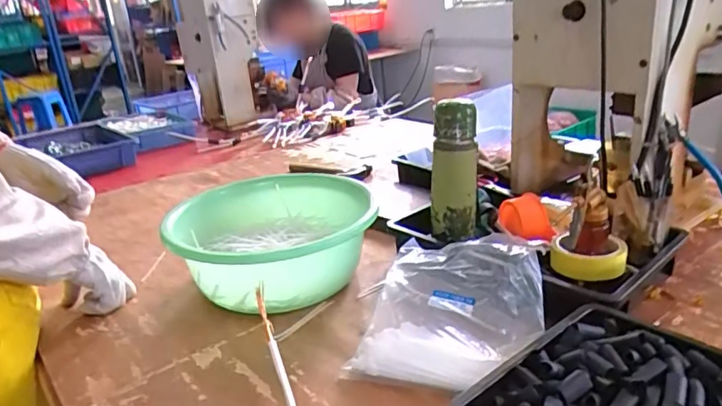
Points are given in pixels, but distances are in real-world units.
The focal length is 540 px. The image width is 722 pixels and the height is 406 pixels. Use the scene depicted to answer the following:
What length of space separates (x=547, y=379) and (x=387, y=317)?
0.22m

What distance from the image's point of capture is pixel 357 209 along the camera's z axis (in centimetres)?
87.4

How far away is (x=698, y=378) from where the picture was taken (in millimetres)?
485

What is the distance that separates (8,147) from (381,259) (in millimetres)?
584

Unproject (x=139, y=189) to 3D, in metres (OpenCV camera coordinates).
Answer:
(-0.536, -0.034, 1.305)

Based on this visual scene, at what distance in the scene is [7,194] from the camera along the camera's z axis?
0.60 meters

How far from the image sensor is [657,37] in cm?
76.5

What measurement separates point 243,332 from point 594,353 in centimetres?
42.4

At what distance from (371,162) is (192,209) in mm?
562

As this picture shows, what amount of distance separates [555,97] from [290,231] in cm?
226.9

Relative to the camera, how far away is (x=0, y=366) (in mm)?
666

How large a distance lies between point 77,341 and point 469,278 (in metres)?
0.52

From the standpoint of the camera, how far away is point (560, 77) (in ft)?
3.01

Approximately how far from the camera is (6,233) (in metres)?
0.60

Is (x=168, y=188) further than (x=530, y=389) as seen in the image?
Yes

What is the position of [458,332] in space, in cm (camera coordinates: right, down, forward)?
(11.1, 14.8, 61.5)

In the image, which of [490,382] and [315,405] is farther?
[315,405]

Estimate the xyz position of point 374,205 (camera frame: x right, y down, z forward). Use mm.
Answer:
(20, 4, 781)

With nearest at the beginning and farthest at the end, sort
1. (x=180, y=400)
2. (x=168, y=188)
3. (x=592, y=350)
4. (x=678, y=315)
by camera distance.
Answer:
(x=592, y=350), (x=180, y=400), (x=678, y=315), (x=168, y=188)

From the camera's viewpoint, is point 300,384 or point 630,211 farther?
point 630,211

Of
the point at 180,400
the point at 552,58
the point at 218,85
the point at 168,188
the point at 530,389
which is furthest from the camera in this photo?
the point at 218,85

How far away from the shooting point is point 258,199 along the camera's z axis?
0.91m

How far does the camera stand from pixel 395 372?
600 millimetres
